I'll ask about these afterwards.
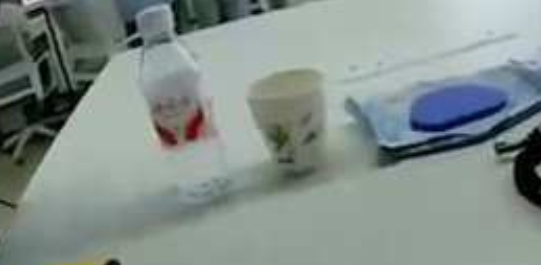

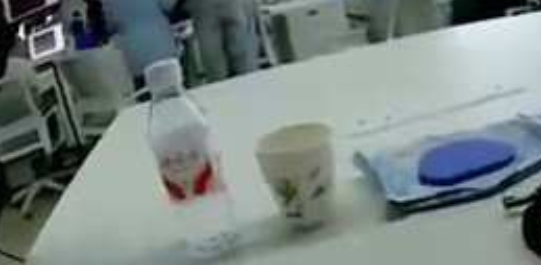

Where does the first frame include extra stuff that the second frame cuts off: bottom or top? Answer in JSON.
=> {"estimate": "bottom"}
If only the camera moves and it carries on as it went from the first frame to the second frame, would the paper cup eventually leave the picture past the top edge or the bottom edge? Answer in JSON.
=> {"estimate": "the bottom edge"}
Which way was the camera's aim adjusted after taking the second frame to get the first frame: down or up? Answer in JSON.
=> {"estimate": "down"}
